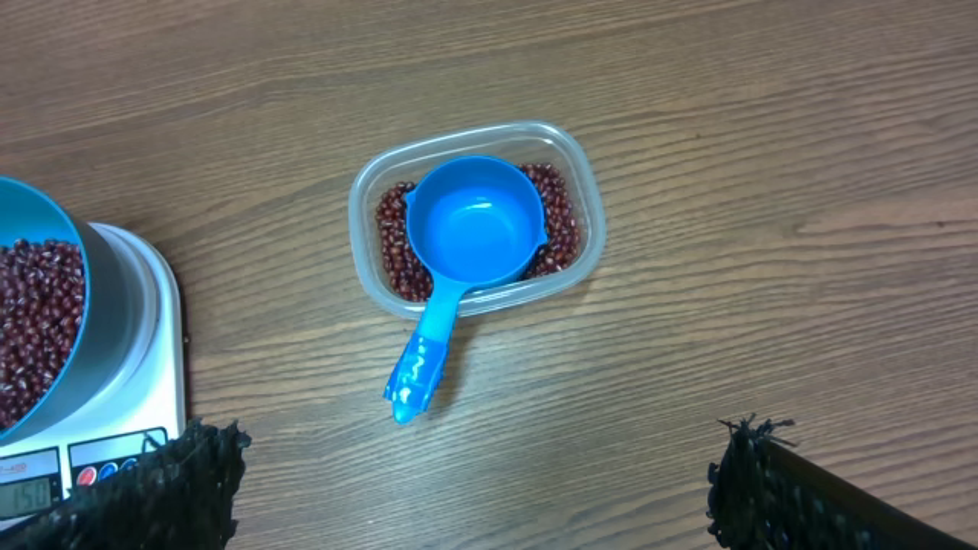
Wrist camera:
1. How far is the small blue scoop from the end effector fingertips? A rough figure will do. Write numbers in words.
twenty-seven centimetres
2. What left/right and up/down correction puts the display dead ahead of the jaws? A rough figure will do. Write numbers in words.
left by thirty-one centimetres, down by twenty centimetres
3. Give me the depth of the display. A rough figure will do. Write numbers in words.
thirty-three centimetres
